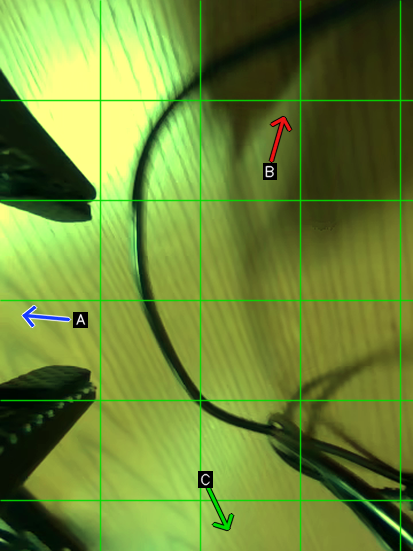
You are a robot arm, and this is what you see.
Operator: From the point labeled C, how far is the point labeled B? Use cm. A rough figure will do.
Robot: The distance of the point labeled C from the point labeled B is about 29 centimeters.
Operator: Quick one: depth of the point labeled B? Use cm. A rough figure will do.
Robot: Measured from the camera, the point labeled B is 11 centimeters away.
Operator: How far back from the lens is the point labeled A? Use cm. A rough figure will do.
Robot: The picture puts the point labeled A at a depth of 20 centimeters.
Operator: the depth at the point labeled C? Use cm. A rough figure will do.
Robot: The point labeled C is at a depth of 28 centimeters.
